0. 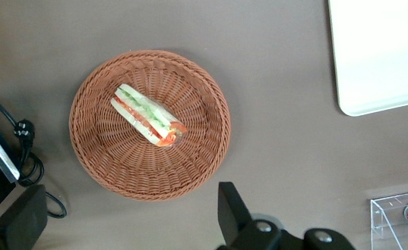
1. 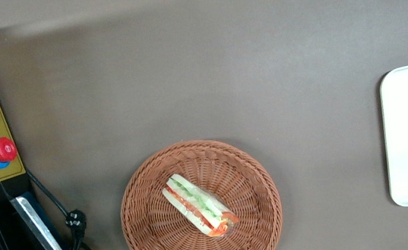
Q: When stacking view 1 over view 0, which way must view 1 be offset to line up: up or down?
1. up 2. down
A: 1. up
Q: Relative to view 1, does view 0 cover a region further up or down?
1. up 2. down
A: 2. down
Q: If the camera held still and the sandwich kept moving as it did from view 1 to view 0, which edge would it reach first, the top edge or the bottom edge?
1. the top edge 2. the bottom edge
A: 1. the top edge
